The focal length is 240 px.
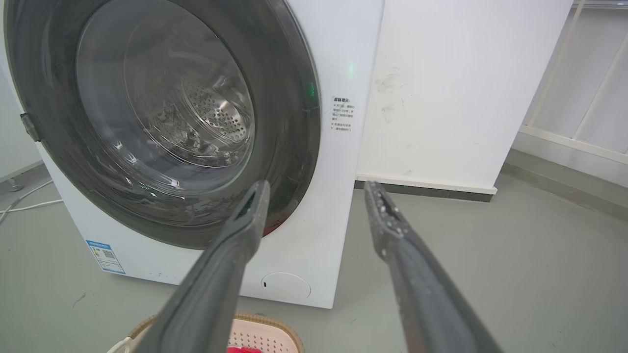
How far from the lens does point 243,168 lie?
0.383 m

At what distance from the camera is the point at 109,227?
529 mm

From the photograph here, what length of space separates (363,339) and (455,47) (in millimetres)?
893

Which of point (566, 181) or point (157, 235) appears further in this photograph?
point (566, 181)

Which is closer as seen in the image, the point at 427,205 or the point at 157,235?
the point at 157,235

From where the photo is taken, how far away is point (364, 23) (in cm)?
28.0

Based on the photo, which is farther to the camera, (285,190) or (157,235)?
(157,235)

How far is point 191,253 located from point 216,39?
441 millimetres

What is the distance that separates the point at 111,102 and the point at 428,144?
96.1cm

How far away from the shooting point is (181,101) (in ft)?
1.389

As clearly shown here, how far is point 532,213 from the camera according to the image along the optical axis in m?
0.978

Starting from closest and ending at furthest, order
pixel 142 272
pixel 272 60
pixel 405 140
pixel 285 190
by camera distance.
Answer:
pixel 272 60
pixel 285 190
pixel 142 272
pixel 405 140

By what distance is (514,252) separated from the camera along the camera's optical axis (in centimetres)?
79.6

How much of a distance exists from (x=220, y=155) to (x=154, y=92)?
156 mm

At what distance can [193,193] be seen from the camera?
434 millimetres

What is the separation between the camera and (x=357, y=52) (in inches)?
11.64

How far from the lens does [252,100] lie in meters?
0.321

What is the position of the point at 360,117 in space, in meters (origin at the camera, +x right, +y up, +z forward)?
(0.067, 0.079, 0.334)

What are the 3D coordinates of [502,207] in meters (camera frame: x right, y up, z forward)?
(0.814, -0.143, 1.007)

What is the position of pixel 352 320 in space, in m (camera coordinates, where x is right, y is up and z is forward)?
(0.100, -0.362, 0.591)

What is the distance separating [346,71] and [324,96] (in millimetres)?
43

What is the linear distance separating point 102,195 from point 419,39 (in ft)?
3.062

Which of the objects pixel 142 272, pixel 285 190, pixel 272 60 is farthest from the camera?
pixel 142 272
